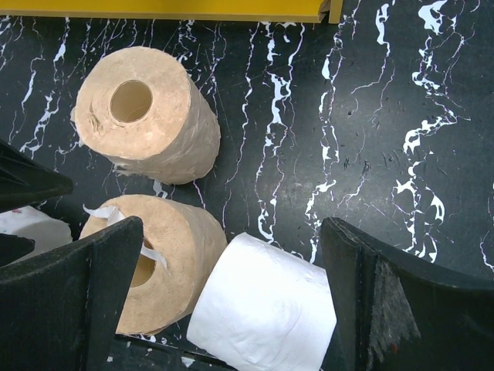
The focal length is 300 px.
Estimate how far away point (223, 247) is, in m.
0.313
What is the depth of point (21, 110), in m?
0.420
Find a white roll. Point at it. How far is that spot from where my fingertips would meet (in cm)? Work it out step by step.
Where the fingertips would meet: at (231, 222), depth: about 14.9 cm
White roll: at (263, 316), depth: about 22.2 cm
Forward = object depth - fingertip depth = 22.2 - 14.9 = 7.3 cm
Right of the fingertips: about 2.0 cm
Down from the fingertips: about 7.7 cm
Straight-line distance = sqrt(forward^2 + right^2 + down^2) = sqrt(7.3^2 + 2.0^2 + 7.7^2) = 10.8 cm
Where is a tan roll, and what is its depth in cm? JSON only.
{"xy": [165, 144], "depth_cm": 25.6}
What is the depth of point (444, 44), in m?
0.332
